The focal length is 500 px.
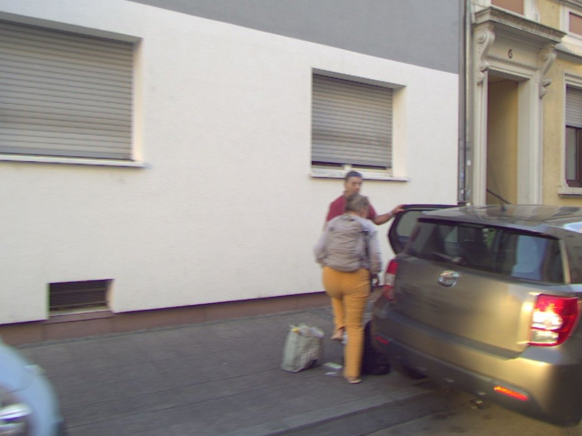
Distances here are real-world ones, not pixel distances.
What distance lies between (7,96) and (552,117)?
9503 mm

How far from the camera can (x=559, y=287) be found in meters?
3.12

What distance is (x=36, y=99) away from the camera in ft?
16.3

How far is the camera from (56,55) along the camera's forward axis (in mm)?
5074

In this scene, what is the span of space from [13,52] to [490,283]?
4761mm

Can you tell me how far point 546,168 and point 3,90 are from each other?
30.6ft

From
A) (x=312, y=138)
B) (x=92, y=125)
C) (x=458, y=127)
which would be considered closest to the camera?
(x=92, y=125)

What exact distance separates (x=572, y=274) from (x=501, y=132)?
750 centimetres

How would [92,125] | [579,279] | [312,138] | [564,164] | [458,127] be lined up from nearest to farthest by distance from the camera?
1. [579,279]
2. [92,125]
3. [312,138]
4. [458,127]
5. [564,164]

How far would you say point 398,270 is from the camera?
412 cm

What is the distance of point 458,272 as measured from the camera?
351cm

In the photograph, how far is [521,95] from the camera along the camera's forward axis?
9537mm

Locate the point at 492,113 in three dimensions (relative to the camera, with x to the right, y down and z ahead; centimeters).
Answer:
(403, -202, 1017)

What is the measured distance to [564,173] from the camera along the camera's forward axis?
11330 mm

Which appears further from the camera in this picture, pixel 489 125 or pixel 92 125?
pixel 489 125

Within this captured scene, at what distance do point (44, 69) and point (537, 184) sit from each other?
863 cm

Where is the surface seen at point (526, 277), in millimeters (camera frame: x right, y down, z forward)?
(1469, 356, 3228)

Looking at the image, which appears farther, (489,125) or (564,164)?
(564,164)

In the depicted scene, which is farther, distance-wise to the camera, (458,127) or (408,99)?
(458,127)

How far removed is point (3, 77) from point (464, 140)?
6742 mm

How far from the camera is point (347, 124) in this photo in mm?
7323

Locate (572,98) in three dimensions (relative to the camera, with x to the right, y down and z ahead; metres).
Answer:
(5.91, -2.43, 10.79)

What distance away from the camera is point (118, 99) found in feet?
17.9
